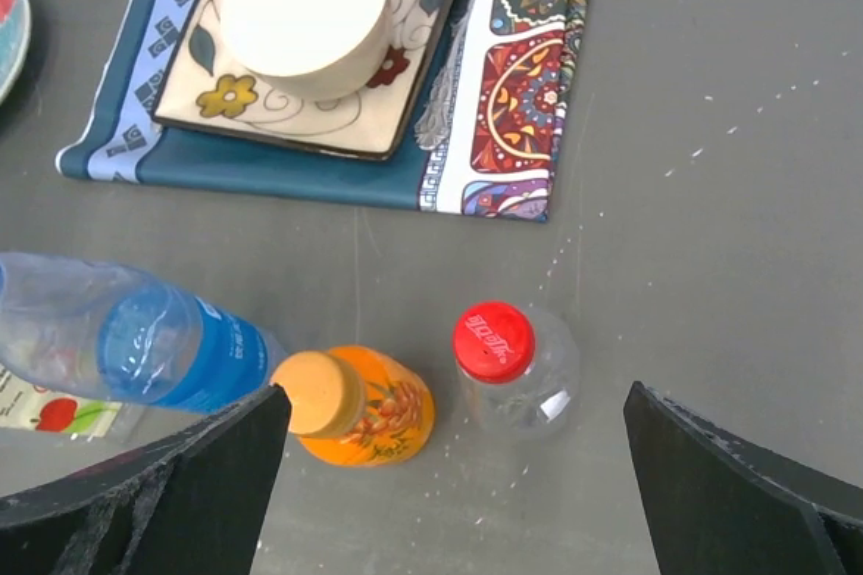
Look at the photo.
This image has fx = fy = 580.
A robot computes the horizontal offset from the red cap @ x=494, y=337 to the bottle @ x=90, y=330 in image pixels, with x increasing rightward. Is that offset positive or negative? negative
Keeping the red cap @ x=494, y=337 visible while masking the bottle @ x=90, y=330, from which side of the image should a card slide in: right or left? left
